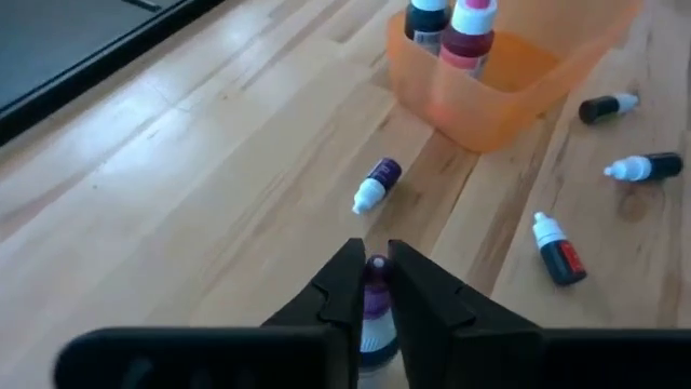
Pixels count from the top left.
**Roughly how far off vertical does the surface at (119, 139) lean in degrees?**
90

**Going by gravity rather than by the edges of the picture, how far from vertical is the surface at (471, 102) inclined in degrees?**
3

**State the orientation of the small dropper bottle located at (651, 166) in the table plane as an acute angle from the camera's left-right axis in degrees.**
5

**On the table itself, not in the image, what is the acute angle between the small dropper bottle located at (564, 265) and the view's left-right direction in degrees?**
81

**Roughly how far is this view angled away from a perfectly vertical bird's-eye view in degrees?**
34

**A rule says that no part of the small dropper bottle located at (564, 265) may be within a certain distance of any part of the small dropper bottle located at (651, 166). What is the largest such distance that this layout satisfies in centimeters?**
7.5

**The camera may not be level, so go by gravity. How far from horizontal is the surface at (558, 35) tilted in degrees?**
73

